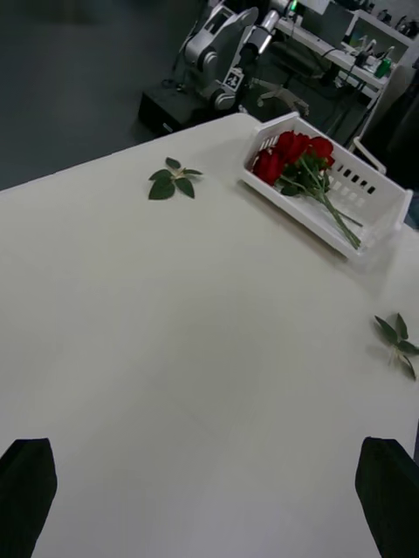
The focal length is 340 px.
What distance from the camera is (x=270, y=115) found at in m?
3.172

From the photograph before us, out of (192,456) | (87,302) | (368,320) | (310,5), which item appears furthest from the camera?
(310,5)

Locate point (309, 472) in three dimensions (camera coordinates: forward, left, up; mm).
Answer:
(423, -127, -242)

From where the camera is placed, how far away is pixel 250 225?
0.709m

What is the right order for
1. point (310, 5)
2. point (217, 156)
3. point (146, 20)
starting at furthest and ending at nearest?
1. point (146, 20)
2. point (310, 5)
3. point (217, 156)

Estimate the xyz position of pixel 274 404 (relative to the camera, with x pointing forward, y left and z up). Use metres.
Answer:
(0.466, -0.091, -0.171)

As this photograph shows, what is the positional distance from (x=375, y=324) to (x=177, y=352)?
410 millimetres

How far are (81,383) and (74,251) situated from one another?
204 mm

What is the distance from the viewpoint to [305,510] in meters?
0.393

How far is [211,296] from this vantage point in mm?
548

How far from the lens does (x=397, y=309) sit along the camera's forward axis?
713 mm

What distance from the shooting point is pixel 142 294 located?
1.647ft

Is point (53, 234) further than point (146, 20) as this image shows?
No

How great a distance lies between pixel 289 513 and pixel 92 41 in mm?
3595

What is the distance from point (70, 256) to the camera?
0.497 m

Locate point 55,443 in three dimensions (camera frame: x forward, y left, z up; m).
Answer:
(0.346, 0.155, -0.168)

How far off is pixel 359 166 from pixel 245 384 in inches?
26.66

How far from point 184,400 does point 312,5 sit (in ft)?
9.882

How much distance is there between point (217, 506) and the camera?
0.363m

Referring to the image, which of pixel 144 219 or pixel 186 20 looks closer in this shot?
pixel 144 219

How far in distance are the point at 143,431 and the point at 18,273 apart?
261 millimetres

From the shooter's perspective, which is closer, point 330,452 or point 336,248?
point 330,452

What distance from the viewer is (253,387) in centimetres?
47.1
